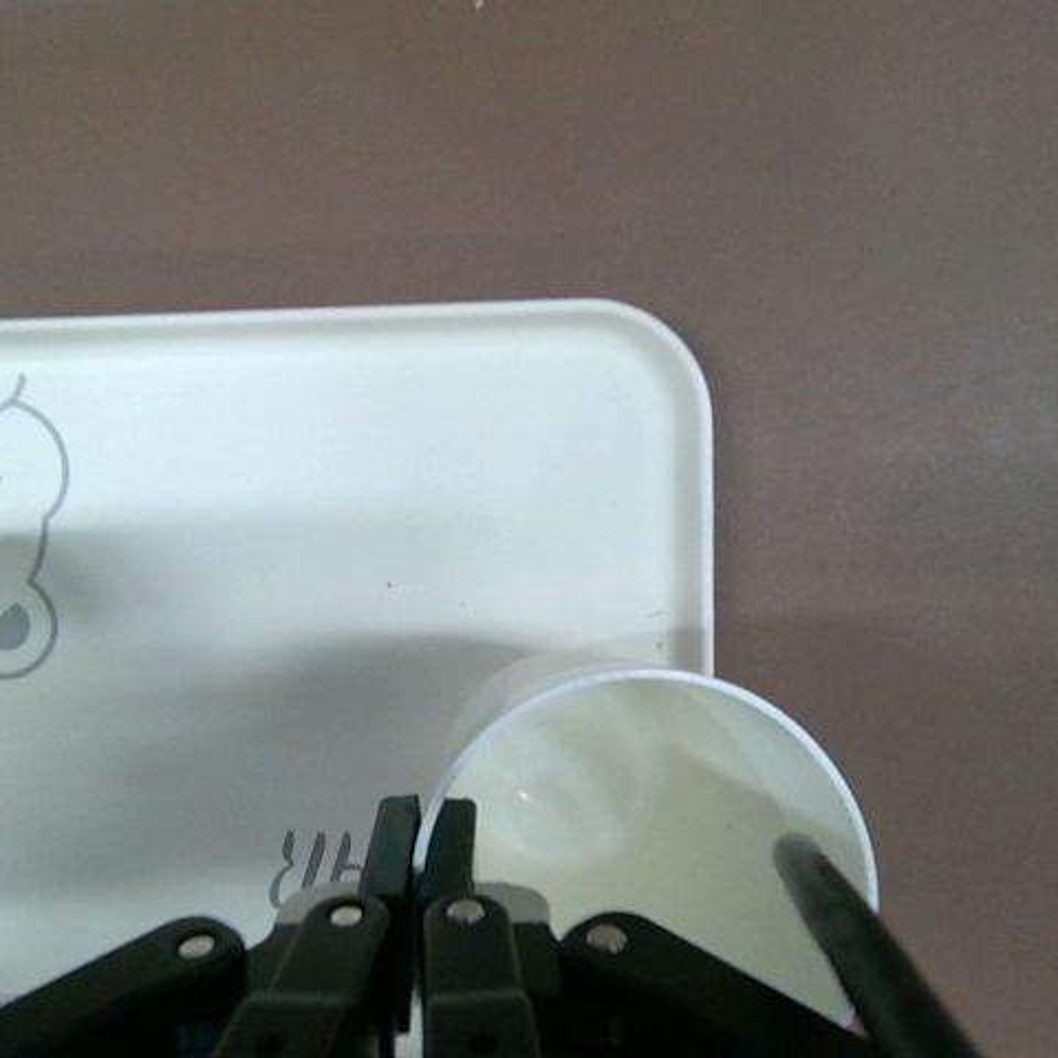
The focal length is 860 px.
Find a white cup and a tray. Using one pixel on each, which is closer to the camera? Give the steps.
White cup: at (640, 792), depth ~ 20.7 cm
Tray: at (234, 549), depth ~ 24.6 cm
Depths: 20.7 < 24.6
Closer: white cup
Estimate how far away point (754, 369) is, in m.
0.238
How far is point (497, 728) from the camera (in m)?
0.152
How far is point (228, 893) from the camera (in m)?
0.248
